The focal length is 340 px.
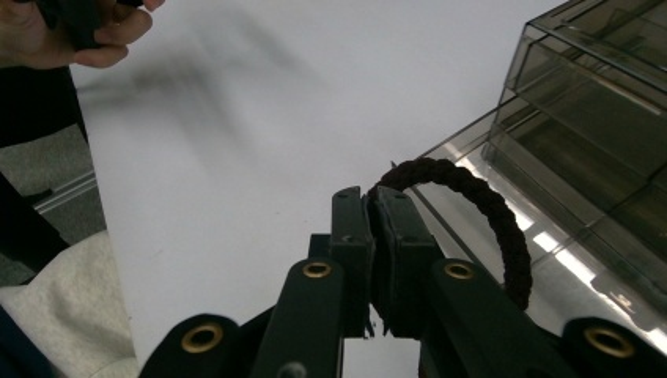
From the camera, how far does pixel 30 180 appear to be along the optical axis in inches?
52.17

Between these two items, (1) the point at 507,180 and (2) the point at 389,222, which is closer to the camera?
(2) the point at 389,222

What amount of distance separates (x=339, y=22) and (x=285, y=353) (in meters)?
0.383

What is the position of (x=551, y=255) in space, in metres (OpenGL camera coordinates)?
(0.128, -0.039, -0.200)

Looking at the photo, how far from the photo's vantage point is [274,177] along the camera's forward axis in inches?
10.49

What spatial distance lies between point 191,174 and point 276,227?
0.315 ft

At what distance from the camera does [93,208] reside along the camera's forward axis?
1190 mm

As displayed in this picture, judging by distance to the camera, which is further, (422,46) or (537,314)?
(422,46)

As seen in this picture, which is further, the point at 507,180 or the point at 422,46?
the point at 422,46

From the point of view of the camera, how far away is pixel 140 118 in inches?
13.09

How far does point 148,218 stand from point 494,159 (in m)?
0.259

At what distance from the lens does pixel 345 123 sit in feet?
0.939

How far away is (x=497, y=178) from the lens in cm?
23.4

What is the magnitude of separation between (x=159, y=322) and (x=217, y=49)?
0.290m

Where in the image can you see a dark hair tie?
(479, 213)

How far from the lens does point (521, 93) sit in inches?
7.30

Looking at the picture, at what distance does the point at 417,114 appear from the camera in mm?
279

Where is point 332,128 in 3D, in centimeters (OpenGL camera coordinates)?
(0.0, 5.0, -28.5)
